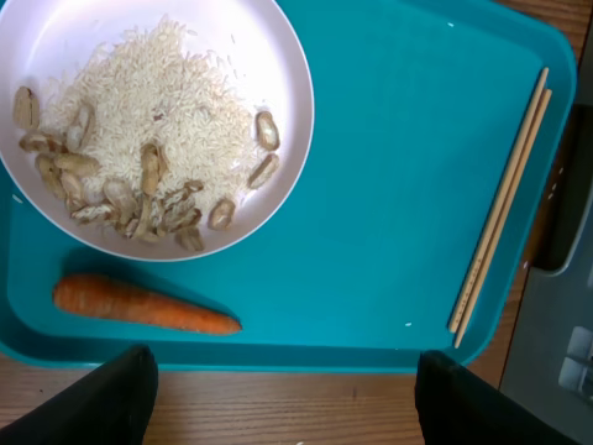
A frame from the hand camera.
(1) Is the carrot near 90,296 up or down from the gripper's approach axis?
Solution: In gripper coordinates, pointing straight at the carrot near 90,296 requires the gripper to move down.
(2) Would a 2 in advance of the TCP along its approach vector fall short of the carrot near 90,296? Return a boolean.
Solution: True
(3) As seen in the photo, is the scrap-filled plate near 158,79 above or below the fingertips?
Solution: The scrap-filled plate near 158,79 appears above the fingertips in the photo.
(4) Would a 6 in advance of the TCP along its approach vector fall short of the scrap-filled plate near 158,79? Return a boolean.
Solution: True
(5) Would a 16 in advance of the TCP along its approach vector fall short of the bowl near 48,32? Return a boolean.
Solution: False
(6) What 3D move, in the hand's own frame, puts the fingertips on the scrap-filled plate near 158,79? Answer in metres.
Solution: Move the gripper 0.078 m to the left, 0.044 m up and 0.184 m forward.
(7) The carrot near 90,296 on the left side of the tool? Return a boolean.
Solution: True
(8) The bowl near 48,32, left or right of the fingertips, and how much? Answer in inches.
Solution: 5.2 in to the left or so.
